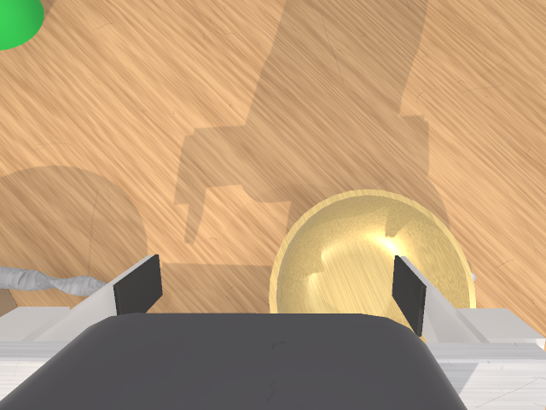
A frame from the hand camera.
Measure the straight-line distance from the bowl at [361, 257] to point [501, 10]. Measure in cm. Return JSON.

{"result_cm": 21.8}

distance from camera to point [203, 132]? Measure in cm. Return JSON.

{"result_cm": 17.0}

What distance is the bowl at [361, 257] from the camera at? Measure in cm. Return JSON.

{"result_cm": 15.3}

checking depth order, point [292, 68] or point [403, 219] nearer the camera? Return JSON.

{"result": "point [403, 219]"}

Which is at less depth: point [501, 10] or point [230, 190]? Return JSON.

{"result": "point [230, 190]"}

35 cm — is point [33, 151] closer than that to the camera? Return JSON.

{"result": true}

